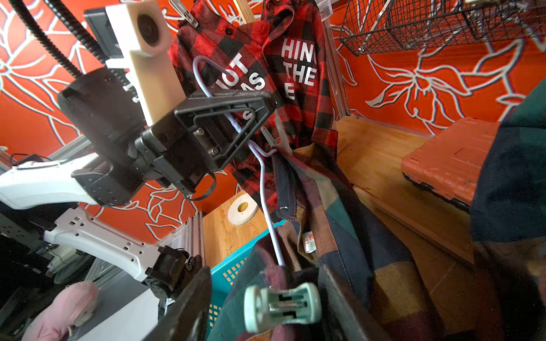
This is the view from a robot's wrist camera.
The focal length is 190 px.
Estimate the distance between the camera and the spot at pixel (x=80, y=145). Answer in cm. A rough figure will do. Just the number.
57

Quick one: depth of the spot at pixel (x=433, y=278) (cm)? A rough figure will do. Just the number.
31

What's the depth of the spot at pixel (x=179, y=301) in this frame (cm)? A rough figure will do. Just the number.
7

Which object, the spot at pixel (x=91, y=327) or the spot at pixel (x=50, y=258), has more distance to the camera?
spot at pixel (x=50, y=258)

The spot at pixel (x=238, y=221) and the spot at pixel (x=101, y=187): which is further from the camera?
spot at pixel (x=238, y=221)

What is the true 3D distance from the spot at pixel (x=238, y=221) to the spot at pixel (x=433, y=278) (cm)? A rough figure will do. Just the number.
49

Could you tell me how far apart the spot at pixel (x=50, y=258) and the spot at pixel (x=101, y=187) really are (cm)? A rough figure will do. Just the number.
132

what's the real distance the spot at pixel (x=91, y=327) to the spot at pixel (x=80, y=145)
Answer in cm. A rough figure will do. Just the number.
53

